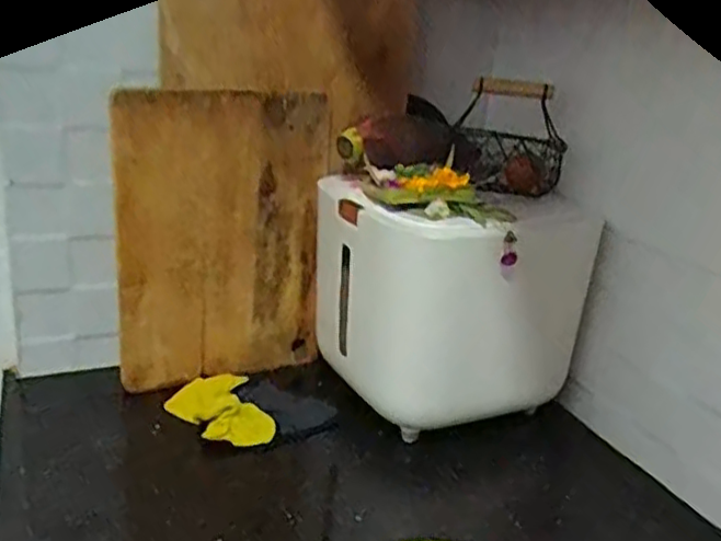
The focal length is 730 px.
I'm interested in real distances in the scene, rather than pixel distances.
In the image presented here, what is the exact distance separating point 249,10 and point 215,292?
334mm

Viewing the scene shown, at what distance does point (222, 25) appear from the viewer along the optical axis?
33.75 inches

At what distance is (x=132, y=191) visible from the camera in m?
0.773

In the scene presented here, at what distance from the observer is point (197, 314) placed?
0.894 m

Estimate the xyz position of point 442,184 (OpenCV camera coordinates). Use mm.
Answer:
(81, -85, 727)

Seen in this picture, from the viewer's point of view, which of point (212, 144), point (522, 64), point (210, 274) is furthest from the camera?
point (522, 64)

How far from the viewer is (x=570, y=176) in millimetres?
839

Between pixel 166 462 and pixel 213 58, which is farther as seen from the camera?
pixel 213 58

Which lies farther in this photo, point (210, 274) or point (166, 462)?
point (210, 274)

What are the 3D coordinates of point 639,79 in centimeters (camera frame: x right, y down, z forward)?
(31.1, -21.3, 81.6)

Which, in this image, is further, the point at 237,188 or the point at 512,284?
the point at 237,188

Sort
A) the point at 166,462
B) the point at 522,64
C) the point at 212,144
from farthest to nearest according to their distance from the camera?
the point at 522,64 → the point at 212,144 → the point at 166,462

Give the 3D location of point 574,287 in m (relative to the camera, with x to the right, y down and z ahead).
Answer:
(0.237, 0.019, 0.811)

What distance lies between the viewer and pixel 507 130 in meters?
0.847

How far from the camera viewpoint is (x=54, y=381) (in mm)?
902

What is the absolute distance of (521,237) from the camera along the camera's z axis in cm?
73.8

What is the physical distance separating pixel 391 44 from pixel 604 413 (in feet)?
1.707

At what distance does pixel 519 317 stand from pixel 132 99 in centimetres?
46.6

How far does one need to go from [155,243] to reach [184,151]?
0.371 ft

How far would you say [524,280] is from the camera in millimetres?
758

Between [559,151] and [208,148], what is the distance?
411 millimetres

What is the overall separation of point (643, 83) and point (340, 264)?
39.3cm

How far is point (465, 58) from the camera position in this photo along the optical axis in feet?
3.316
